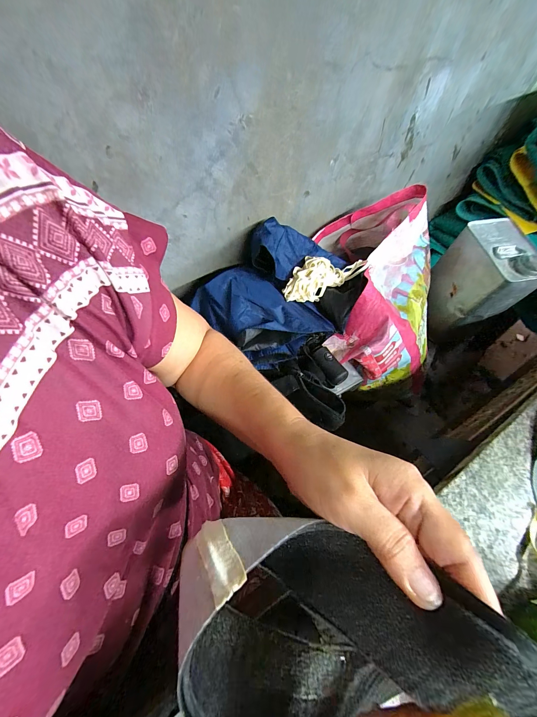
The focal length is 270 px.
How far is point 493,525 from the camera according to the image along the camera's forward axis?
10.02 inches

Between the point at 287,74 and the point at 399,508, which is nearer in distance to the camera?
the point at 399,508

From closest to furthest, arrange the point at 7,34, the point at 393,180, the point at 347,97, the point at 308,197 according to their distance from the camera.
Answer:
the point at 7,34 < the point at 347,97 < the point at 308,197 < the point at 393,180

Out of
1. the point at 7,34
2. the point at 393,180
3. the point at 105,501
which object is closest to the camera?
the point at 105,501

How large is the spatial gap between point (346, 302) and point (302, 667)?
1.396 ft

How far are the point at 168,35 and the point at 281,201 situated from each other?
0.242m

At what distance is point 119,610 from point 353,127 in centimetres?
67.8

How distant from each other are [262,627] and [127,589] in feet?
0.444

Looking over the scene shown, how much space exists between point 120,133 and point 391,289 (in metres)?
0.449

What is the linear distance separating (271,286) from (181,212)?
17.8 cm

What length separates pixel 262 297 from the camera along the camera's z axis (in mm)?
438

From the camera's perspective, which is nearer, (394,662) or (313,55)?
(394,662)

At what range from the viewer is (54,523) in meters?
0.158

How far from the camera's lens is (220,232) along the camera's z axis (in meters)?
0.458

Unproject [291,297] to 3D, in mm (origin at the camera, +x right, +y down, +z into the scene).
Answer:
(40, -106, 459)

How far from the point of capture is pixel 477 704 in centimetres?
10.6

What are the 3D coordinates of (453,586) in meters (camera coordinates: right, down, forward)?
(0.088, 0.108, 0.126)

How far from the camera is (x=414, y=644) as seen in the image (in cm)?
12.0

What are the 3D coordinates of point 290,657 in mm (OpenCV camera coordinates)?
(13, 180, 159)

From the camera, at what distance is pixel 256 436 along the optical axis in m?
0.226

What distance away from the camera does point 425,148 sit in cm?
54.3

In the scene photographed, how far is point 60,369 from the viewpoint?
146 mm

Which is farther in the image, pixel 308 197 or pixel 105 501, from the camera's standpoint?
pixel 308 197
